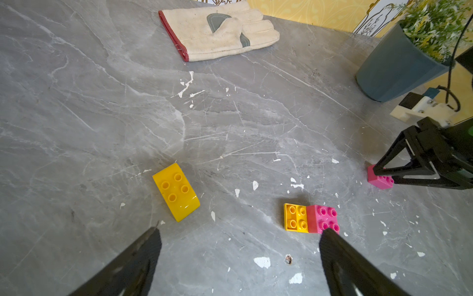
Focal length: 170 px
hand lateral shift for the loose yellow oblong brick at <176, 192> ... left 0.073 m
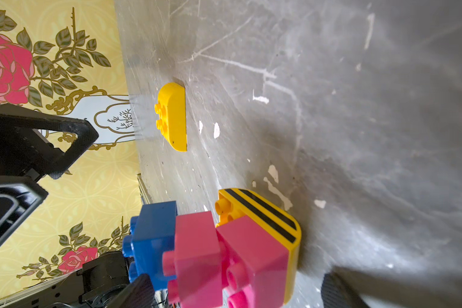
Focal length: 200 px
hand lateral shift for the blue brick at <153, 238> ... left 0.039 m
